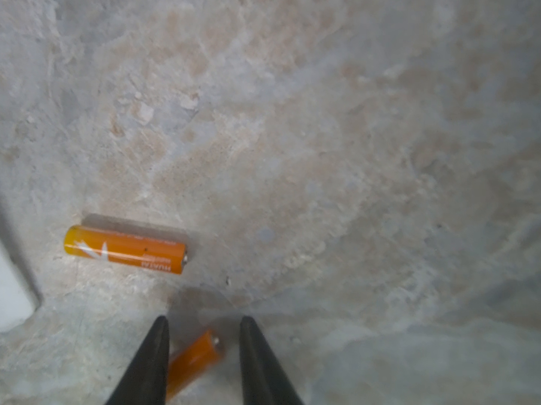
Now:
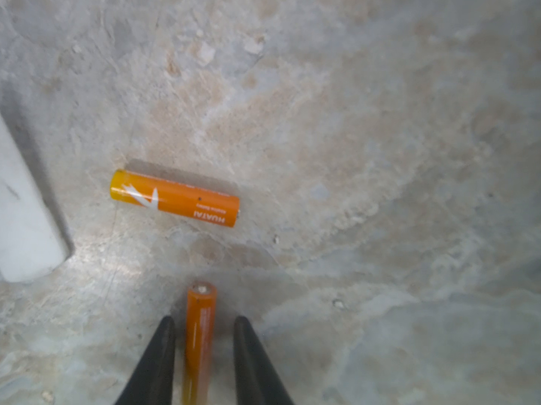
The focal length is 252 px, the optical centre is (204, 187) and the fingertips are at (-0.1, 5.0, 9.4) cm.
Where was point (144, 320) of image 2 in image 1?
[113, 362]
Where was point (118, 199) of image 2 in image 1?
[73, 254]
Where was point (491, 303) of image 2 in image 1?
[453, 333]
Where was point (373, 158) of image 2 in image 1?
[315, 198]
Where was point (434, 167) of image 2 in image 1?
[377, 202]
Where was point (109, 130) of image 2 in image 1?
[64, 190]
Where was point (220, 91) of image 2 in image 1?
[162, 146]
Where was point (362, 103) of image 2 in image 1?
[299, 146]
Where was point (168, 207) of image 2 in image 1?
[117, 259]
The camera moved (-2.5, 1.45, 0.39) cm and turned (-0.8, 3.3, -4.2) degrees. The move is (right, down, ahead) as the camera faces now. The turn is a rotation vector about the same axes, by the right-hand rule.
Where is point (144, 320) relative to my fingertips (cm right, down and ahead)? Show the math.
In image 1: (113, 362)
Lens distortion: small
Without the rotation = (113, 362) rotated by (0.8, -3.3, 4.2) degrees = (84, 353)
Disparity in x = 84 - 144 = -60 px
Pixels from centre = 84 - 204 = -120 px
Depth = (focal length × move right - pixels from centre × move ahead) / disparity = (252 × (-2.5) - (-120) × 0.39) / (-60) = (-630 - (-46.8)) / (-60) = -583.2 / (-60) = 9.7 cm
Right of the camera ≈ -2.3 cm
Down from the camera ≈ 4.8 cm
Offset = (right, down, depth) - fingertips = (-2.3, 4.8, 9.7) - (-0.1, 5.0, 9.4) = (-2.2, -0.2, 0.3) cm
Is that point where the fingertips would close? maybe
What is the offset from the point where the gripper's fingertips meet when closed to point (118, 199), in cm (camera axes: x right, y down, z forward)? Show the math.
In image 1: (73, 254)
Lens distortion: small
Without the rotation = (73, 254) rotated by (0.8, -3.3, 4.2) degrees = (50, 242)
Disparity in x = 50 - 118 = -68 px
Pixels from centre = 50 - 204 = -154 px
Depth = (focal length × move right - pixels from centre × move ahead) / disparity = (252 × (-2.5) - (-154) × 0.39) / (-68) = (-630 - (-60.06)) / (-68) = -569.94 / (-68) = 8.4 cm
Right of the camera = (x - centre x) × depth / focal length = (118 - 204) × 8.4 / 252 = -2.9 cm
Down from the camera = (y - centre y) × depth / focal length = (199 - 187) × 8.4 / 252 = 0.4 cm
Offset = (right, down, depth) - fingertips = (-2.9, 0.4, 8.4) - (-0.1, 5.0, 9.4) = (-2.8, -4.6, -1.0) cm
Is that point where the fingertips would close? no
